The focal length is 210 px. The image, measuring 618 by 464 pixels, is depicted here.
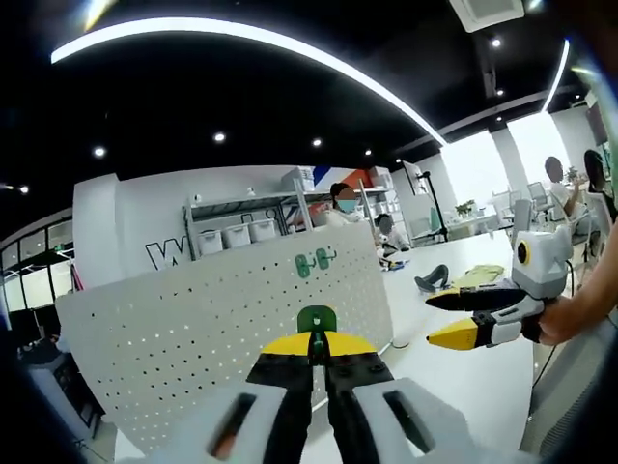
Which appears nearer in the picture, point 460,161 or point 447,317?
point 447,317

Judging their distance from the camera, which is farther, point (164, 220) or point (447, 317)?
point (164, 220)

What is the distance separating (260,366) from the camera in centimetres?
6.7

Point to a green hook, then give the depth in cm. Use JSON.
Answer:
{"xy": [316, 320], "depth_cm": 12.1}

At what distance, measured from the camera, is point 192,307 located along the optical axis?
0.818 feet

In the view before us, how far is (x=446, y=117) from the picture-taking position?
3.27 meters

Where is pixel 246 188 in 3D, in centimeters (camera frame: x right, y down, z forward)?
(-103.8, -75.0, 298.3)

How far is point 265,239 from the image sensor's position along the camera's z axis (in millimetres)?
2341

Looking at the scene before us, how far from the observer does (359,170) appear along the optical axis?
4908mm

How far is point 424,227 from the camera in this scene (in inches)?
143.16

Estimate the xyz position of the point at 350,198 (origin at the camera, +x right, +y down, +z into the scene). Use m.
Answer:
(0.340, -0.356, 1.880)

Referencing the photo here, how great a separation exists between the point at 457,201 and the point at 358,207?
10.282ft

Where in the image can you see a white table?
[464,377]

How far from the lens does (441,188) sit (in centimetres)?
482.4

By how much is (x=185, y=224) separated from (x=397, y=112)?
156.24 inches

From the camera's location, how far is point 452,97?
251.3 centimetres

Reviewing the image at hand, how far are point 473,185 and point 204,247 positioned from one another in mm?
5982

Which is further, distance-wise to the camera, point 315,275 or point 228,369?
point 315,275

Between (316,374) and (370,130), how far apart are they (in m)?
4.20
